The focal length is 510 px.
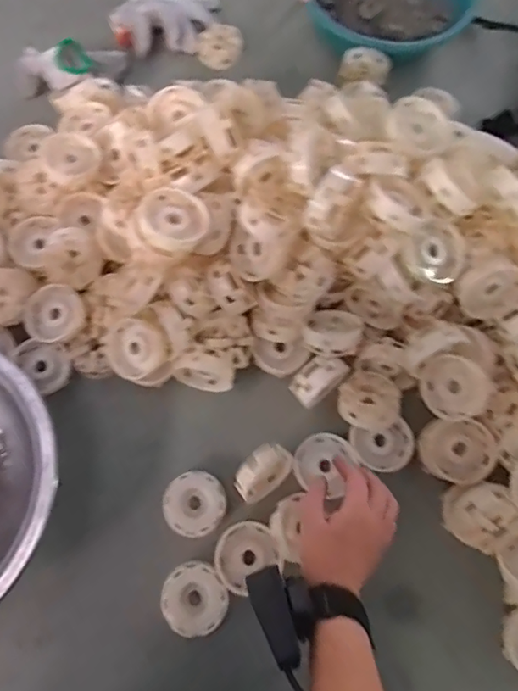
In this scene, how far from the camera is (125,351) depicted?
578 mm

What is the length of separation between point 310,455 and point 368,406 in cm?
8.6

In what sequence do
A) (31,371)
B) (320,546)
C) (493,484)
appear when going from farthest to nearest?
1. (31,371)
2. (493,484)
3. (320,546)

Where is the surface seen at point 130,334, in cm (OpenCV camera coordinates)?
(-14.9, -1.3, 58.1)

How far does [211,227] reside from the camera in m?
0.523

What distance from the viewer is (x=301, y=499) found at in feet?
1.829

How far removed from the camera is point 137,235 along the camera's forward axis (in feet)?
1.654

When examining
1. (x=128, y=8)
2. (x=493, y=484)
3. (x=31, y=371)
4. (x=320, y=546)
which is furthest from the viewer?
(x=128, y=8)

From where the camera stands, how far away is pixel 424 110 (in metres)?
0.572

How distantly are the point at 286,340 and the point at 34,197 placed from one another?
35.3 centimetres

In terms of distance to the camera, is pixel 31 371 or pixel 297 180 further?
pixel 31 371

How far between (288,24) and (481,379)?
64.3 cm

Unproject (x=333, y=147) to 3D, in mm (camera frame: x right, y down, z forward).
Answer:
(77, -206, 520)

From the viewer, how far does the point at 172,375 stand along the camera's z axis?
0.602 meters

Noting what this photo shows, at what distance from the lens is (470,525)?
0.532 metres

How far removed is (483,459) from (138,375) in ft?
1.265

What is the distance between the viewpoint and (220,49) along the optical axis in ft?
2.496

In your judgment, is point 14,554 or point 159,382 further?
point 159,382

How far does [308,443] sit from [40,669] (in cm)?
34.7

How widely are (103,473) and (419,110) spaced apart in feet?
1.830

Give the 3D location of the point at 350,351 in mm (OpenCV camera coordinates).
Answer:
(102, 6, 581)

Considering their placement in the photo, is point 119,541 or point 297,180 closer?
point 297,180

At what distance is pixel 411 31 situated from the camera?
753 mm
